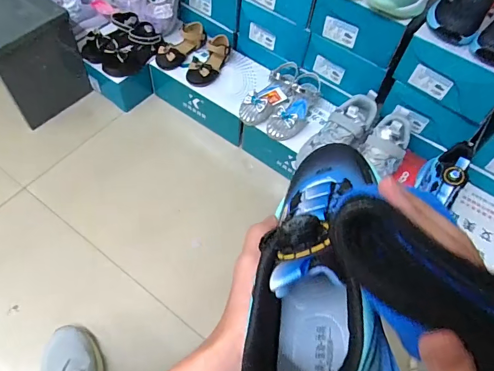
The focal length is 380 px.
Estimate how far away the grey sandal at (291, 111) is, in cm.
97.4
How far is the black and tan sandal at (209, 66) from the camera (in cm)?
106.1
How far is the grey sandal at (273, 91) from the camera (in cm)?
98.3
